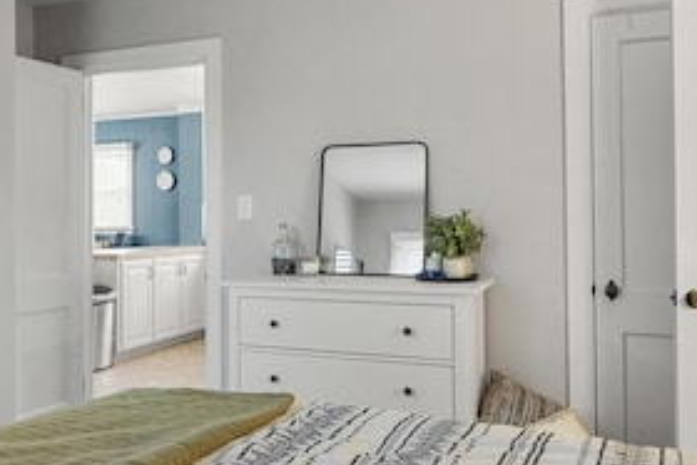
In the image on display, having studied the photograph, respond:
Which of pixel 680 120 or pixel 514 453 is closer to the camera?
pixel 514 453

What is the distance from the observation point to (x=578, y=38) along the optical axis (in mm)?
3395

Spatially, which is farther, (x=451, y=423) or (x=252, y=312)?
(x=252, y=312)

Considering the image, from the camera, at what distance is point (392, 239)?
148 inches

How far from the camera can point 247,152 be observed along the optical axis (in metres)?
3.98

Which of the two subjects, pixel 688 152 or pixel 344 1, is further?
pixel 344 1

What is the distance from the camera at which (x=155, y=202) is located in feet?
27.7

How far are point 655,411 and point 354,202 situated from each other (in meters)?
1.54

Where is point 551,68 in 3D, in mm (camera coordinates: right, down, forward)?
(852, -706, 3453)

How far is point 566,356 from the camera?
3.46 metres

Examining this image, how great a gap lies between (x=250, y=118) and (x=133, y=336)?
10.7ft

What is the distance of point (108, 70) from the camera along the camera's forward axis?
4263 mm

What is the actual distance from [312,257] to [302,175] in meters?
0.41

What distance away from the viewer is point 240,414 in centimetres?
183

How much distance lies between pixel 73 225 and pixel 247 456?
290cm

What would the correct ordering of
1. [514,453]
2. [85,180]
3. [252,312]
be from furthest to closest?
[85,180], [252,312], [514,453]

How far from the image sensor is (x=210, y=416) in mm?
1804

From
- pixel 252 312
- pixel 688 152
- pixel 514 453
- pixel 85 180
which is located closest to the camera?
pixel 514 453

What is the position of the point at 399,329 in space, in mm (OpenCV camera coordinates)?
(194, 386, 3246)

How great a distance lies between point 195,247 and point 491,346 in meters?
4.87

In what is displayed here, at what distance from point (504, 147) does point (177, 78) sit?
4018 mm

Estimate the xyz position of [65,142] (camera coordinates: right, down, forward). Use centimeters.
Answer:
(-151, -48, 407)

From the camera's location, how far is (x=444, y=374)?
3202 millimetres
